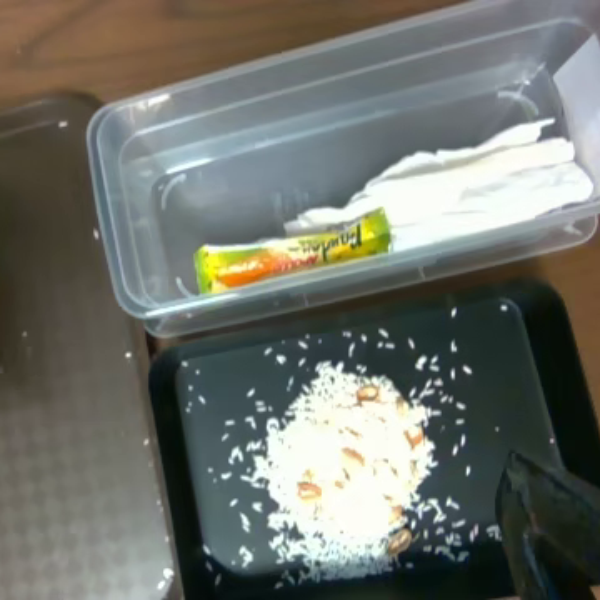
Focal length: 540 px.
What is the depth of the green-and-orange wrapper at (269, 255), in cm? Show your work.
Actual size ≈ 13.2 cm
Edges: (197, 271), (389, 231)
Size in the image = √((389 - 197)² + (271 - 231)²) = 196 px
Depth = focal length · actual size / size in the image = 540 · 13.2 / 196 = 36.4 cm
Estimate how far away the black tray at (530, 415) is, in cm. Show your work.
Actual size ≈ 28.3 cm
Edges: (168, 498), (595, 424)
Size in the image = √((595 - 168)² + (498 - 424)²) = 433 px
Depth = focal length · actual size / size in the image = 540 · 28.3 / 433 = 35.3 cm
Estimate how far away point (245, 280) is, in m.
0.38
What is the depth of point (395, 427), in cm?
36.7
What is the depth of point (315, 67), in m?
0.33
